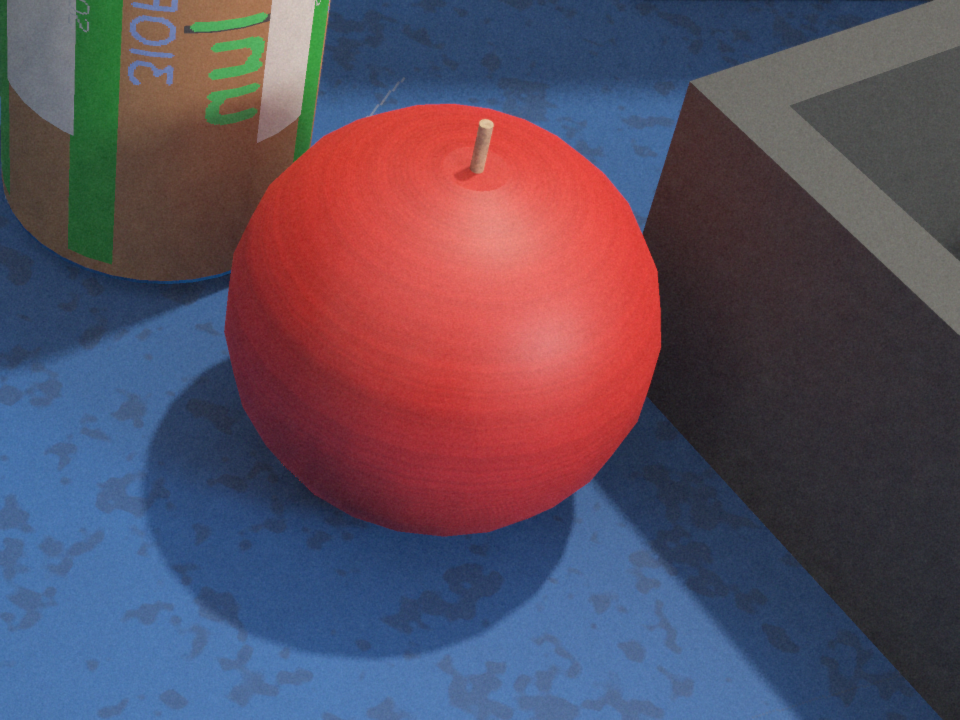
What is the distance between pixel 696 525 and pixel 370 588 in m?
0.07

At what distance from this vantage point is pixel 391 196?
13.04 inches

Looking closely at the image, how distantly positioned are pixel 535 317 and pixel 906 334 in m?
0.07

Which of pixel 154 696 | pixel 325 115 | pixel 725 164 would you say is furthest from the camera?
pixel 325 115

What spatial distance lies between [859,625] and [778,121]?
0.10 m

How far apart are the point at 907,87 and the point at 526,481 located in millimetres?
120

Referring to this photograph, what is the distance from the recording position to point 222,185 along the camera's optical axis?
39.0cm

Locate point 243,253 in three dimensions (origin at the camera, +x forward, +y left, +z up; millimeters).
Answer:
(348, 43, 19)

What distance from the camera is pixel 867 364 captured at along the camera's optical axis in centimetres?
35.0

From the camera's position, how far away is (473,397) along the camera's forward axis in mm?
326

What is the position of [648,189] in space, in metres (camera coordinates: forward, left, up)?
(0.459, -0.040, 0.041)

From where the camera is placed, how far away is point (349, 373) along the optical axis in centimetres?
32.7

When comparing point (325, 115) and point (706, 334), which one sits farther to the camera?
point (325, 115)

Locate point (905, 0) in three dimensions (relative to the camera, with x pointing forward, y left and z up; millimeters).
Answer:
(533, -118, 100)

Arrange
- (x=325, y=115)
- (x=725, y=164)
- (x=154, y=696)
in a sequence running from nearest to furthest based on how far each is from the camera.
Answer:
1. (x=154, y=696)
2. (x=725, y=164)
3. (x=325, y=115)

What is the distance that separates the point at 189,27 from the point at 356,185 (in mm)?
51

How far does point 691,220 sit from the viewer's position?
0.38m

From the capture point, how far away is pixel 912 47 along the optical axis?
386 mm

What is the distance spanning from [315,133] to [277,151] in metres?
0.06

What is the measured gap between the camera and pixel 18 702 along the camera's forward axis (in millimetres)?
335

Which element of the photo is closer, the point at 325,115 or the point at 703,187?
the point at 703,187

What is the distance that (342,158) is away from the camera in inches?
13.45
